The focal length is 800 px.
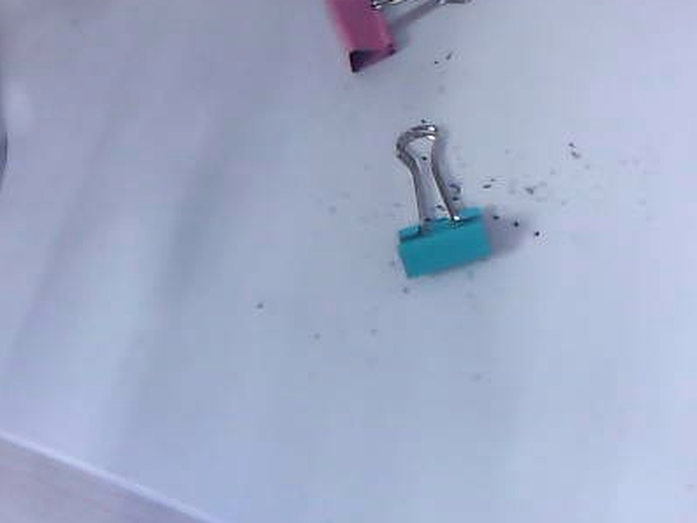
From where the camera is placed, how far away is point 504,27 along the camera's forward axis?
0.842 ft

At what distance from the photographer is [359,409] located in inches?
9.14

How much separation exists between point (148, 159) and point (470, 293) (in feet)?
0.394

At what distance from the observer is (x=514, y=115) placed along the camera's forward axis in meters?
0.247

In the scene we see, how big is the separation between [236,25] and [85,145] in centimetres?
6.7

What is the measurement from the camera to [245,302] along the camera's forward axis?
252mm

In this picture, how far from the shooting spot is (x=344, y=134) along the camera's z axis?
0.260 meters

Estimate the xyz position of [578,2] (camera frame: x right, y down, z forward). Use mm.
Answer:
(73, -83, 253)

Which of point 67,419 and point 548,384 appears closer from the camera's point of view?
point 548,384

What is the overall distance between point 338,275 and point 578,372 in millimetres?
77

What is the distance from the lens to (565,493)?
21.1 centimetres

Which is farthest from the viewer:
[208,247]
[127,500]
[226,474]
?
[127,500]

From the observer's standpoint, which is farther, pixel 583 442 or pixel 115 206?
pixel 115 206

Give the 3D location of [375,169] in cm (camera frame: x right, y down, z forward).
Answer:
(0.9, -2.9, 25.3)

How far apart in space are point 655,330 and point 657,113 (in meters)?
0.066

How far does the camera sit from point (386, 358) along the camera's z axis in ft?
0.770

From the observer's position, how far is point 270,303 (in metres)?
0.249

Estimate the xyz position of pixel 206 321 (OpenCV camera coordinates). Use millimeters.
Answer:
(-44, 19, 253)

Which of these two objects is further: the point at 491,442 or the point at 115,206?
the point at 115,206

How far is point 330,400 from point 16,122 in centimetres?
15.6

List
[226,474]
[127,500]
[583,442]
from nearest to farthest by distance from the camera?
[583,442], [226,474], [127,500]

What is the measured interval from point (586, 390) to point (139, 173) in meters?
0.161

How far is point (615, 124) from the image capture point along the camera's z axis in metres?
0.237
